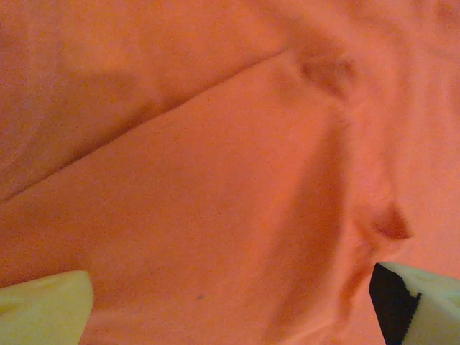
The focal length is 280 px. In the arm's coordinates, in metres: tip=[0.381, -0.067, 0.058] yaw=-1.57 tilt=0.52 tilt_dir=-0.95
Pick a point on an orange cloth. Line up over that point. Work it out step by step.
Orange cloth: pixel (205, 154)
Going straight down, the gripper lands at: (191, 234)
Offset right in the image ≈ 0.008 m
Offset up in the image ≈ 0.037 m
Image right, in the arm's axes = (cos(yaw), sin(yaw)) = (cos(-1.57), sin(-1.57)) = (0.001, -1.000)
Image up, in the arm's axes = (-sin(yaw), cos(yaw)) = (1.000, 0.001)
Move = offset right * image right + offset up * image up = 0.008 * (0.001, -1.000) + 0.037 * (1.000, 0.001) = (0.037, -0.008) m
Goal = tip + move = (0.381, -0.067) + (0.037, -0.008) = (0.418, -0.075) m
Distance to move = sqrt(0.037^2 + (-0.008)^2) = 0.038 m
Lined up before the move (within 0.02 m)? 0.038 >= 0.02, so no
